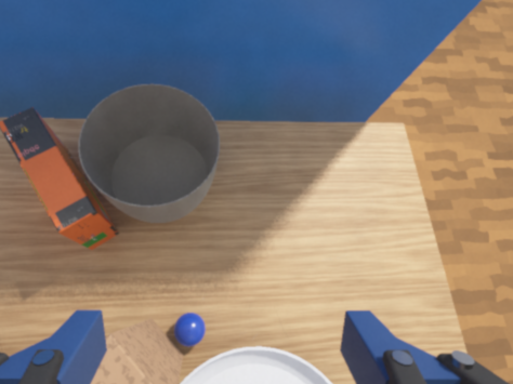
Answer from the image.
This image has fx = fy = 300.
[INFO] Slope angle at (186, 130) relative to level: 82 deg
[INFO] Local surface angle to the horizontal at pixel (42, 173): 0 deg
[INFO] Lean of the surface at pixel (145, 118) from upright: 6 deg
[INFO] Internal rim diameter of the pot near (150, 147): 0.105 meters
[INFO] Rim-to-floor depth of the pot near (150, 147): 0.070 meters
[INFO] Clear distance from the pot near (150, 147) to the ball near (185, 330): 0.081 meters
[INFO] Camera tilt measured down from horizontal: 67 deg
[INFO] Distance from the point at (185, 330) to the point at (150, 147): 0.178 meters
